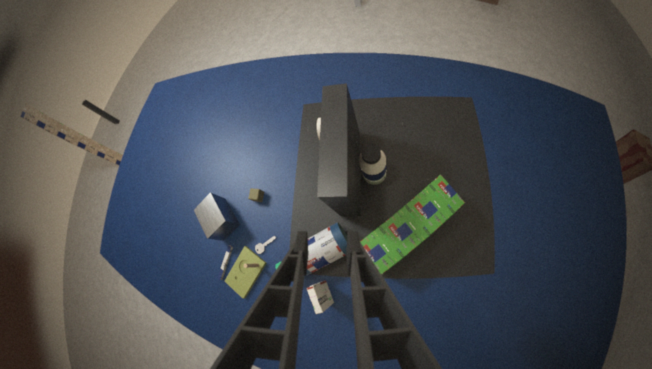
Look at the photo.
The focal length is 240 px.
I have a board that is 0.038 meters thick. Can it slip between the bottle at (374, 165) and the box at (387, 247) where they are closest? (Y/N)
Y
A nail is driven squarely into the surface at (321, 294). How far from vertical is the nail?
Approx. 90 degrees
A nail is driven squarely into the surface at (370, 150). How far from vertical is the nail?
Approx. 0 degrees
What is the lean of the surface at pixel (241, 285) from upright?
Approx. 90 degrees
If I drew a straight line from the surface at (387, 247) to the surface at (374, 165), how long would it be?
Approx. 0.128 meters
